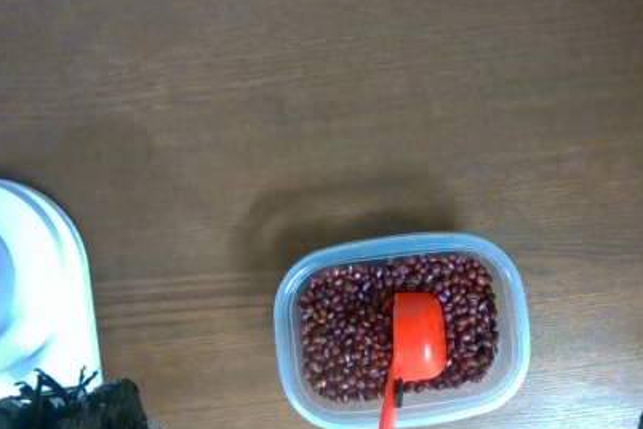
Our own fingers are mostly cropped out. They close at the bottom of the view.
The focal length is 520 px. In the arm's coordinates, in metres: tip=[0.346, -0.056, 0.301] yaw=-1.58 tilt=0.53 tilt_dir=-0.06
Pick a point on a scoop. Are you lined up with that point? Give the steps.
Scoop: at (419, 324)
Where the gripper would land: (388, 312)
Offset right in the picture: about 0.020 m
Offset up in the picture: about -0.006 m
Picture right, in the arm's axes = (cos(yaw), sin(yaw)) = (cos(-1.58), sin(-1.58)) = (-0.009, -1.000)
Picture up, in the arm's axes = (-sin(yaw), cos(yaw)) = (1.000, -0.009)
Move = offset right * picture right + offset up * picture up = 0.020 * (-0.009, -1.000) + (-0.006) * (1.000, -0.009) = (-0.006, -0.020) m
New position = tip + move = (0.346, -0.056) + (-0.006, -0.020) = (0.340, -0.076) m
Length of the move = sqrt((-0.006)^2 + (-0.020)^2) = 0.021 m
Lined up (within 0.02 m)? 0.021 >= 0.02, so no
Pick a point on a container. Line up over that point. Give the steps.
Container: at (432, 407)
Where the gripper would land: (388, 312)
Offset right in the picture: about 0.029 m
Offset up in the picture: about -0.060 m
Picture right, in the arm's axes = (cos(yaw), sin(yaw)) = (cos(-1.58), sin(-1.58)) = (-0.009, -1.000)
Picture up, in the arm's axes = (-sin(yaw), cos(yaw)) = (1.000, -0.009)
Move = offset right * picture right + offset up * picture up = 0.029 * (-0.009, -1.000) + (-0.060) * (1.000, -0.009) = (-0.060, -0.028) m
New position = tip + move = (0.346, -0.056) + (-0.060, -0.028) = (0.286, -0.084) m
Length of the move = sqrt((-0.060)^2 + (-0.028)^2) = 0.066 m
Lined up to begin with (within 0.02 m)? 0.066 >= 0.02, so no
